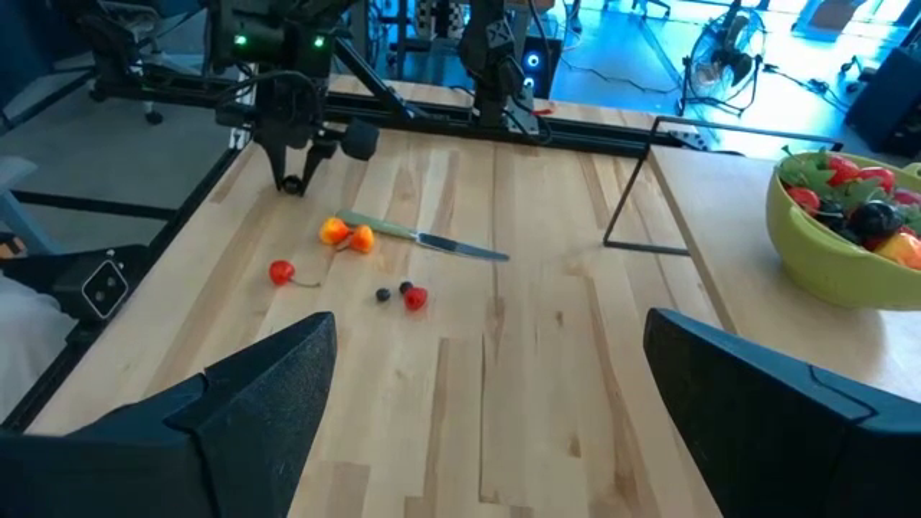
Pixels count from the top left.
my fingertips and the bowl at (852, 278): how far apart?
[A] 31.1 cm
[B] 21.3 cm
[A]
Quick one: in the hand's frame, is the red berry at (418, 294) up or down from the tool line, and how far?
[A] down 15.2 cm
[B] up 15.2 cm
[A]
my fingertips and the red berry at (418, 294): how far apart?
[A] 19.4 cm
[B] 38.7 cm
[B]
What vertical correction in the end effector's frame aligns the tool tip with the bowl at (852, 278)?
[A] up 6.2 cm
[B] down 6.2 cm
[B]
